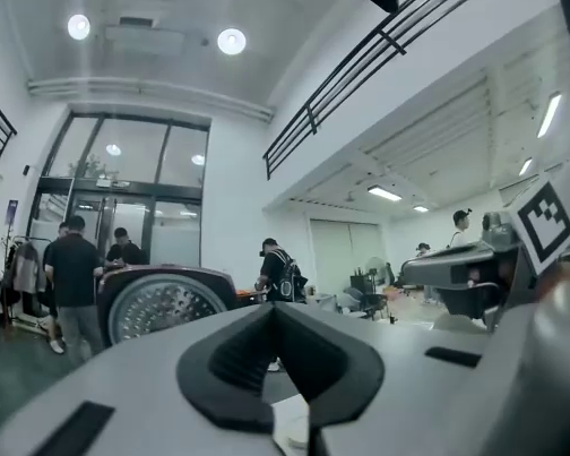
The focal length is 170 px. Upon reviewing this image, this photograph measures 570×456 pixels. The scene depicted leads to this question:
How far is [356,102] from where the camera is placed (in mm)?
1471

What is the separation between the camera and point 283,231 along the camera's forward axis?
11.694ft

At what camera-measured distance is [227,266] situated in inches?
112.87

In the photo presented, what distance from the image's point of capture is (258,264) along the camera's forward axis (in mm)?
3136

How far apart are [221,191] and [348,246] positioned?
3.612 metres

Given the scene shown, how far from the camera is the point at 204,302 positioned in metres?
0.289

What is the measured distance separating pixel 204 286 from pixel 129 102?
176.48 inches

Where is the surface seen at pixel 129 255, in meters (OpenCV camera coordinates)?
(-2.294, 0.445, 1.974)

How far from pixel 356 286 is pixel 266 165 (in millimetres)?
3593

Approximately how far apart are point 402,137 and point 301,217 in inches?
99.44

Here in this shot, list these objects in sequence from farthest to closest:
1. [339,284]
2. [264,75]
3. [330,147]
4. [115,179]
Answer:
[339,284]
[264,75]
[115,179]
[330,147]

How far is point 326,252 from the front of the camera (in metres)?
4.184

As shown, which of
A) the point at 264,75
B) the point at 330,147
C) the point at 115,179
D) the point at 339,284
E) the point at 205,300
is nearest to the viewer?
the point at 205,300

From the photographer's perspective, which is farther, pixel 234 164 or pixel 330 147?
pixel 234 164

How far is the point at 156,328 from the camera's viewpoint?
0.799 feet

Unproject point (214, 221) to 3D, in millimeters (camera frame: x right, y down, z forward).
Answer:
(-1270, -113, 2925)

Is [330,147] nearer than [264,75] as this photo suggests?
Yes

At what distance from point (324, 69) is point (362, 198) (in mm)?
2871

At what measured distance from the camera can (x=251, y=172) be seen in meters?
3.479

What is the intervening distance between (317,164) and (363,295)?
9.683 ft

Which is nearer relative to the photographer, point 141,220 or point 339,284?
point 141,220

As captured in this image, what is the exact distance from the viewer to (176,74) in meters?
2.392

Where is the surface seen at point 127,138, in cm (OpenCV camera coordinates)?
(-325.1, -182.4, 243.9)
